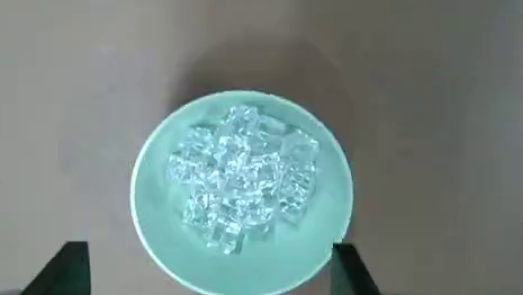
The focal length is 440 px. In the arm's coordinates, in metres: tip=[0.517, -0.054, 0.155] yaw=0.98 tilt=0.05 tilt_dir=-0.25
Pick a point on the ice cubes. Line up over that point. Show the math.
Ice cubes: pixel (242, 172)
Going straight down, the gripper lands at: (223, 151)
Gap right in the picture ≈ 0.013 m
Gap up in the picture ≈ -0.015 m
Picture right, in the arm's axes = (cos(yaw), sin(yaw)) = (cos(0.98), sin(0.98)) = (0.557, 0.830)
Picture up, in the arm's axes = (-sin(yaw), cos(yaw)) = (-0.830, 0.557)
Move = gap right · picture right + gap up · picture up = 0.013 · (0.557, 0.830) + (-0.015) · (-0.830, 0.557) = (0.020, 0.002) m
Target = tip + move = (0.517, -0.054) + (0.020, 0.002) = (0.537, -0.052) m
Length of the move = √(0.020² + 0.002²) = 0.02010 m
Lined up already (within 0.02 m)? 0.02010 ≥ 0.02, so no
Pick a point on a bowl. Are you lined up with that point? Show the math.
Bowl: pixel (138, 226)
Going straight down, the gripper lands at: (223, 151)
Gap right in the picture ≈ -0.051 m
Gap up in the picture ≈ -0.040 m
Picture right, in the arm's axes = (cos(yaw), sin(yaw)) = (cos(0.98), sin(0.98)) = (0.557, 0.830)
Picture up, in the arm's axes = (-sin(yaw), cos(yaw)) = (-0.830, 0.557)
Move = gap right · picture right + gap up · picture up = -0.051 · (0.557, 0.830) + (-0.040) · (-0.830, 0.557) = (0.005, -0.065) m
Target = tip + move = (0.517, -0.054) + (0.005, -0.065) = (0.522, -0.119) m
Length of the move = √(0.005² + (-0.065)²) = 0.065 m
Lined up (within 0.02 m)? 0.065 ≥ 0.02, so no
